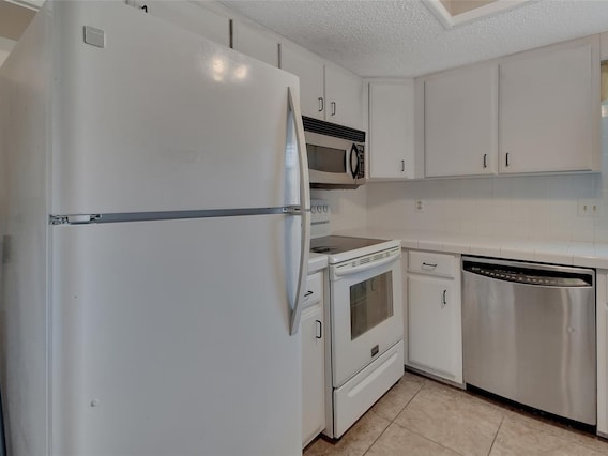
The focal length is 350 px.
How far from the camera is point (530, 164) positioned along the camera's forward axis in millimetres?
2149

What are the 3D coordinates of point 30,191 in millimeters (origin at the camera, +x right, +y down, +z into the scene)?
(-666, -90, 885)

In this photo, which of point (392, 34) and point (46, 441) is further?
point (392, 34)

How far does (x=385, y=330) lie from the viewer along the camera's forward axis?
81.8 inches

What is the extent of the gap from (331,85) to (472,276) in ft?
4.83

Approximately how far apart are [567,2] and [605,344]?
1.64m

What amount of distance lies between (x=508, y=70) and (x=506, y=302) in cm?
146

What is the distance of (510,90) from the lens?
2.20 meters

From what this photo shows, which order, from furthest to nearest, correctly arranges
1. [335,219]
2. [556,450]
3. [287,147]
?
[335,219] > [556,450] > [287,147]

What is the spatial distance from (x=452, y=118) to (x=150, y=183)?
88.0 inches

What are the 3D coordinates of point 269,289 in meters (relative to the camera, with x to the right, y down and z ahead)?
(-0.11, 0.20, 1.17)

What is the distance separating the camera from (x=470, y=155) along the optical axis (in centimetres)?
238

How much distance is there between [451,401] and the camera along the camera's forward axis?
6.80ft

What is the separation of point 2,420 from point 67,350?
0.70m

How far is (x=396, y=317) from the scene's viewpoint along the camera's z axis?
2189 mm

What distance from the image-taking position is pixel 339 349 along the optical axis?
5.66 ft

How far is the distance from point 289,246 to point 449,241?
138 centimetres

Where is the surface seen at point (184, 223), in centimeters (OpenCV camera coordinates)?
(-31, -1, 93)

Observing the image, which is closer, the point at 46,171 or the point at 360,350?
the point at 46,171

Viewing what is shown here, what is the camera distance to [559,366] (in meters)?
1.77

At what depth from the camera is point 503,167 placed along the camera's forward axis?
226 centimetres

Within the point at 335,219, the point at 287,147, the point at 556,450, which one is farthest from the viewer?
the point at 335,219
